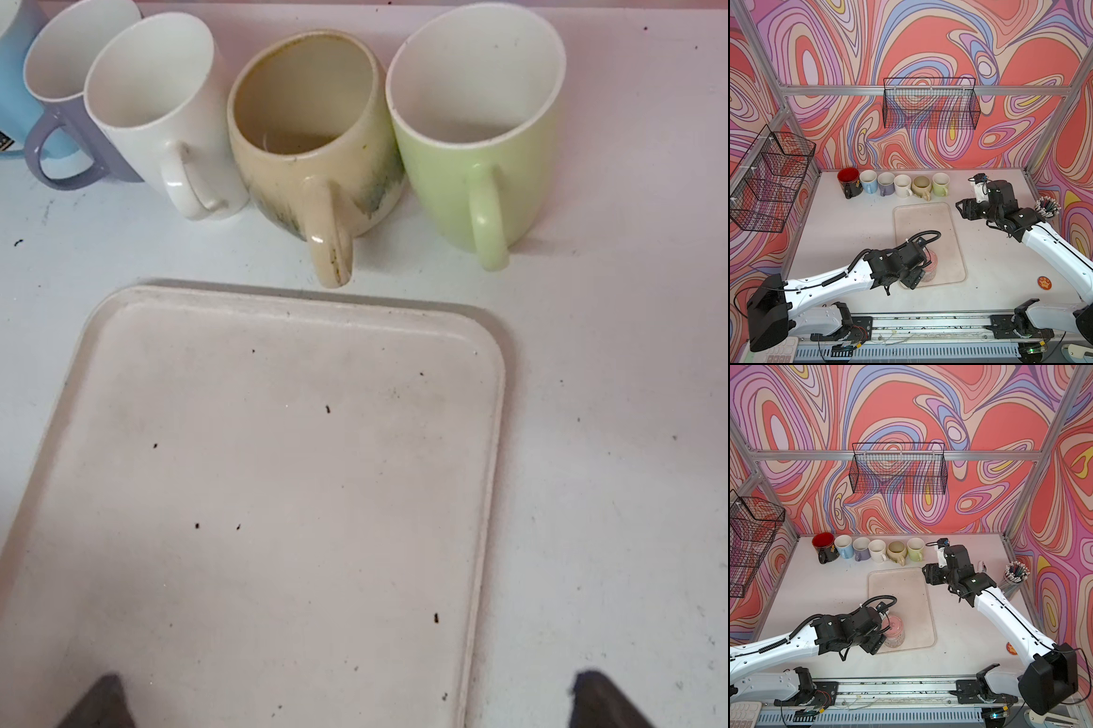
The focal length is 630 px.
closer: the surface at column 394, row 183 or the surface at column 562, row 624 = The surface at column 562, row 624.
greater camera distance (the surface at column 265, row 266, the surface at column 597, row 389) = The surface at column 265, row 266.
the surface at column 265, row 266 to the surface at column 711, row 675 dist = 0.307 metres.
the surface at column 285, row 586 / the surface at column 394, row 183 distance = 0.211 metres.
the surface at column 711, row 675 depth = 0.276 metres.
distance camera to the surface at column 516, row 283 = 0.362 metres.
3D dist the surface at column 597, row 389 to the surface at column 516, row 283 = 0.072 metres.
